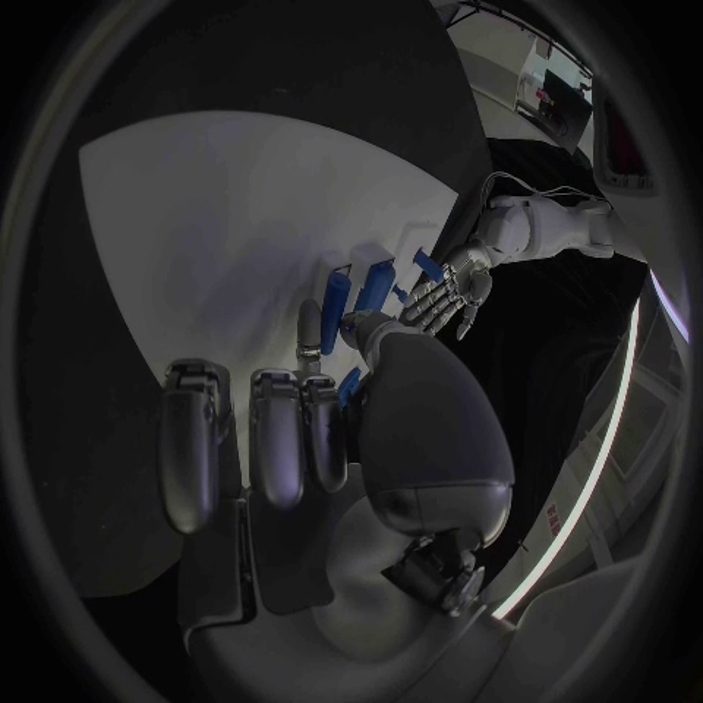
Input: For this image, determine the depth of point (254, 217). Measure in millimetres.
Output: 75
Input: Point (232, 339) is further than point (258, 232) by how much? Measure in millimetres.
Output: 27
Input: camera to point (194, 343) distance pls
Measure in millimetres.
Output: 87
Input: How far apart, point to point, are point (232, 339) and point (183, 344)? Measure in millimetres.
Output: 30
Input: Along the viewing direction, how far away is point (183, 344)? Measure in millimetres.
Output: 82
Input: How far back from the lens is point (252, 229)? Measure in millimetres.
Output: 78
